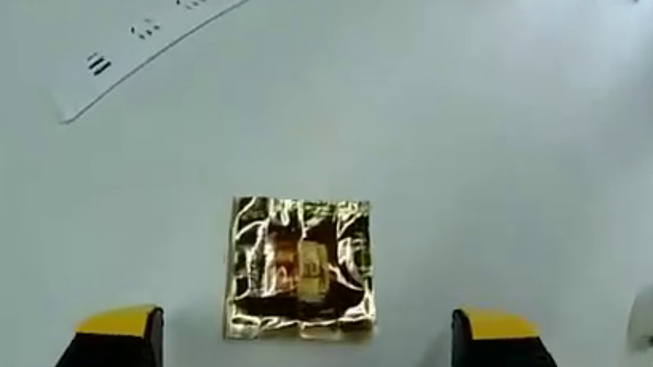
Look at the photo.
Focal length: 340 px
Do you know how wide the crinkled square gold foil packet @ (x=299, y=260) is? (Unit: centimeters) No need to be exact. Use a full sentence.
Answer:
To grasp the crinkled square gold foil packet @ (x=299, y=260), the gripper must open about 6 cm.
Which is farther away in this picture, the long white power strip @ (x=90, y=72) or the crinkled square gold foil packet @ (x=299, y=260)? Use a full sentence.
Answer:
In this photo, of the long white power strip @ (x=90, y=72) and the crinkled square gold foil packet @ (x=299, y=260), the more distant one is the long white power strip.
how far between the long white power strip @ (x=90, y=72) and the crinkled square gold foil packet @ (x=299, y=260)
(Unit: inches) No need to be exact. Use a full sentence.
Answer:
The long white power strip @ (x=90, y=72) and the crinkled square gold foil packet @ (x=299, y=260) are 7 in apart.
